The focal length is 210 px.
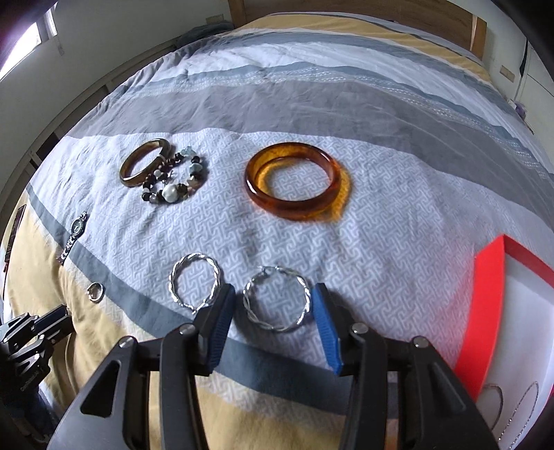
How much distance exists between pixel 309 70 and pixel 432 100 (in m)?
0.224

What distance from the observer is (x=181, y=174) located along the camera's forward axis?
0.598 ft

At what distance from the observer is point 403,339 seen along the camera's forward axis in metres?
0.095

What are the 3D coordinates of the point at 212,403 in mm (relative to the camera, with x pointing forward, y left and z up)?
(88, 35, -97)

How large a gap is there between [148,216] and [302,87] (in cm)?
25.9

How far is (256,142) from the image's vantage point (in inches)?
7.47

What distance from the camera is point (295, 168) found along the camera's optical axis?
0.549ft

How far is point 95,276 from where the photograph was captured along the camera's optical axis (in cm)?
14.3

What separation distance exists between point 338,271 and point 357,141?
12.8 cm

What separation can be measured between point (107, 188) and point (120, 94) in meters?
0.553

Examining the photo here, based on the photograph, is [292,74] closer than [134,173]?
No

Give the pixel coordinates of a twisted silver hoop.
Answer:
(275,302)

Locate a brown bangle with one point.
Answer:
(143,165)

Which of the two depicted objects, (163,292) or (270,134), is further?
(270,134)

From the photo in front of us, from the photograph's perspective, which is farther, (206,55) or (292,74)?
(206,55)

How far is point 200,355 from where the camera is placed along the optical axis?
62 millimetres

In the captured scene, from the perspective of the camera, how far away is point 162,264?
13.9cm

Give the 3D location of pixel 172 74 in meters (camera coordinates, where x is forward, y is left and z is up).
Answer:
(0.432, 0.292, 0.456)

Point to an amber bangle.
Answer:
(290, 185)

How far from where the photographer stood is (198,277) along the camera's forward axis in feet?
0.428

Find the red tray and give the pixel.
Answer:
[489, 311]

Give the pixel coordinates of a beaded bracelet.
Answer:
[174,183]
